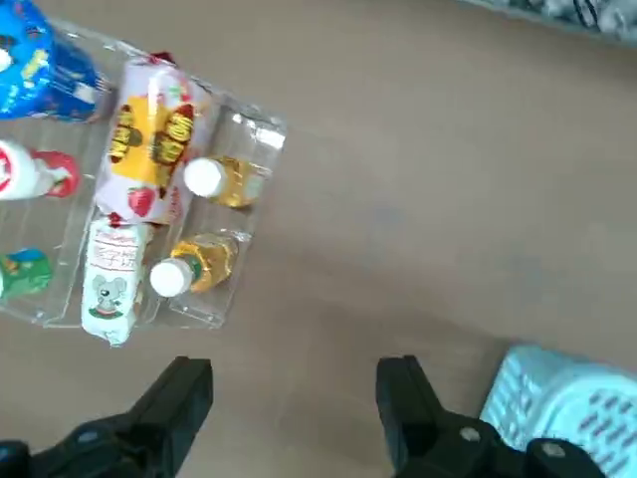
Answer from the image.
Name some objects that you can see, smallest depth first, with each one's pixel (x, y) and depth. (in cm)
blue snack bag: [43, 73], 30.8 cm
white and red bottle: [25, 173], 35.2 cm
white snack package: [163, 119], 39.4 cm
green snack package: [26, 271], 39.9 cm
white koala snack package: [113, 265], 40.8 cm
light blue plastic basket: [535, 391], 41.4 cm
yellow juice bottle: [229, 181], 42.0 cm
yellow juice bottle: [199, 263], 45.6 cm
clear plastic container: [55, 226], 50.5 cm
clear plastic tray: [58, 227], 52.3 cm
clear plastic container: [242, 131], 55.0 cm

